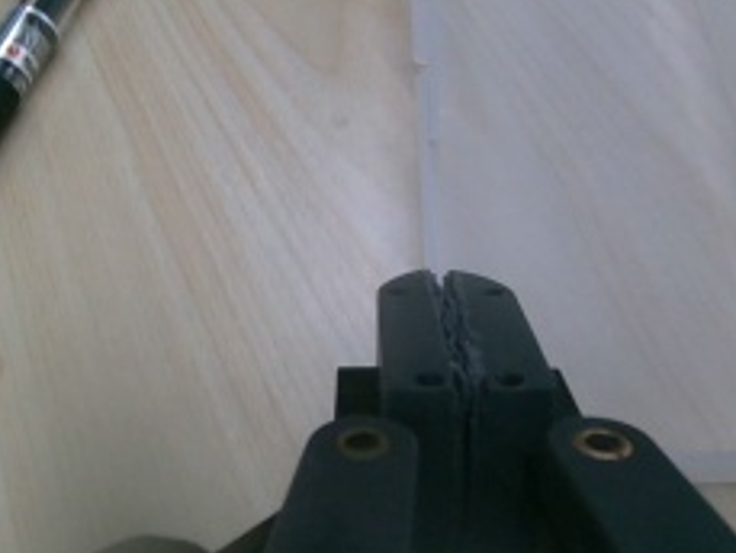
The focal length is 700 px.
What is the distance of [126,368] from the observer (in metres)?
0.129

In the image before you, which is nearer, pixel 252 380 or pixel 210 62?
pixel 252 380

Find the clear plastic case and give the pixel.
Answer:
[644,175]

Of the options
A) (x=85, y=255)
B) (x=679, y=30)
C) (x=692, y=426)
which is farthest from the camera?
(x=679, y=30)

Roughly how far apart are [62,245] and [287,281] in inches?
1.86

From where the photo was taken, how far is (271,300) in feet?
0.440

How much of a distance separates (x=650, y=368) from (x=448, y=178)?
0.179ft

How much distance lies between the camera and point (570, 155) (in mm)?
147

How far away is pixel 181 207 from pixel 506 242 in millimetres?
67

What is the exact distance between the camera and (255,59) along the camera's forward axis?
16.4cm

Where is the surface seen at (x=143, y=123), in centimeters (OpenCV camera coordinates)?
(-5.0, -3.4, 15.6)

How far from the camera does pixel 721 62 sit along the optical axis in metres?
0.158

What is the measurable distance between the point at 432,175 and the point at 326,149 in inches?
0.93

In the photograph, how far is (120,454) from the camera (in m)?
0.121

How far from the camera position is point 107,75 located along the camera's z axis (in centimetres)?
16.4

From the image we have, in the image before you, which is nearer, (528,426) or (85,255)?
(528,426)

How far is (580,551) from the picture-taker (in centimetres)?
6.2

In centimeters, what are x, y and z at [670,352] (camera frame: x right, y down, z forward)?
(5.5, 1.4, 12.6)
